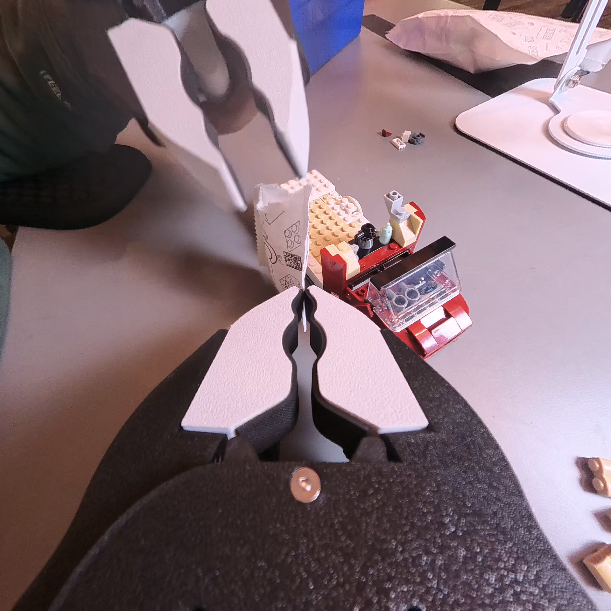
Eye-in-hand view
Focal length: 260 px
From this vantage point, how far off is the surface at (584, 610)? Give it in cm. 3.9 centimeters, roughly.
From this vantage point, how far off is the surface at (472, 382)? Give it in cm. 15.4 centimeters, roughly.
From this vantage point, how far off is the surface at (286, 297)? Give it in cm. 11.6 centimeters, roughly.
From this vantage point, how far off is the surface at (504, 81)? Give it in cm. 33.0 centimeters, roughly.
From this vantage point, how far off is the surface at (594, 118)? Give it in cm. 25.3 centimeters, roughly.
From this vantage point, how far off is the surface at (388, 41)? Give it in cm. 43.1 centimeters, roughly.
